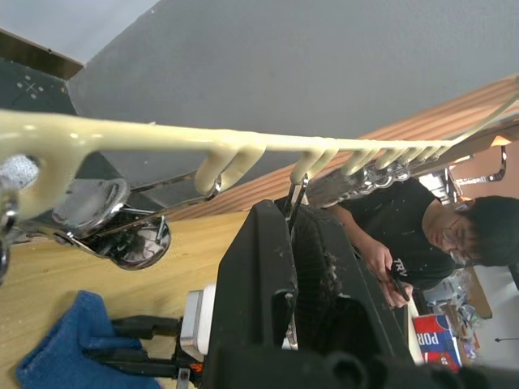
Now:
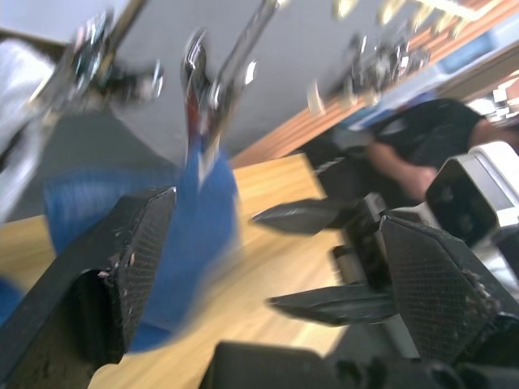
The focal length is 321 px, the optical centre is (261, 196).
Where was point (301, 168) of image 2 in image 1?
hidden
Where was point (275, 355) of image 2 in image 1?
on the gripper
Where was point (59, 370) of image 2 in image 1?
on the gripper
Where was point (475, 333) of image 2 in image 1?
on the gripper
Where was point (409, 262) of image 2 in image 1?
on the gripper
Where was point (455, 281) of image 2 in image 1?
on the gripper
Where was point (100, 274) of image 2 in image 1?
on the gripper
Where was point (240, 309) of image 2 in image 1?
hidden
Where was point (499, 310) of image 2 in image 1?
on the gripper
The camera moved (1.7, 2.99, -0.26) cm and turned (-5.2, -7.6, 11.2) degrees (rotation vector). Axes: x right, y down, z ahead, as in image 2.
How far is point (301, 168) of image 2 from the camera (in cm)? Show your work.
In image 1: hidden, so can't triangulate
Depth ~ 58.9 cm
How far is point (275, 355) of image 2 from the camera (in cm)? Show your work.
In image 1: it moves with the camera, so can't triangulate
Depth ~ 4.5 cm
